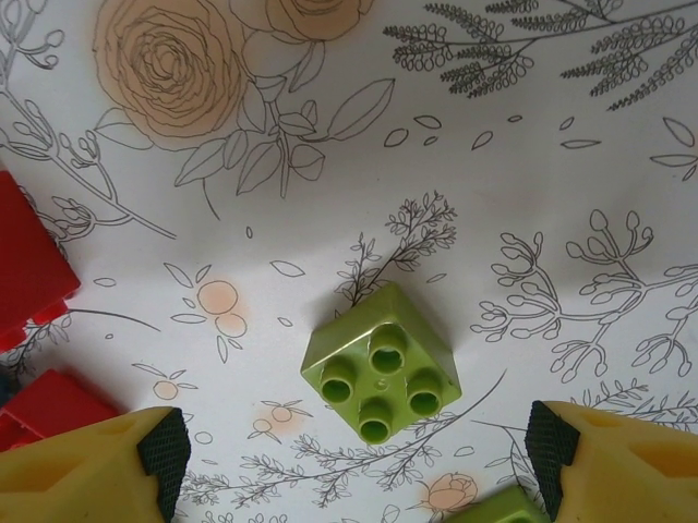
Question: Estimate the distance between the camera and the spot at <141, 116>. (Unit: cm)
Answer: 11 cm

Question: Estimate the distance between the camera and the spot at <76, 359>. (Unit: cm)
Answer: 14 cm

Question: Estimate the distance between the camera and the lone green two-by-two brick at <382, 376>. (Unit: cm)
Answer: 11 cm

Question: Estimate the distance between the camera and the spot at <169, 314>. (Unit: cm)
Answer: 13 cm

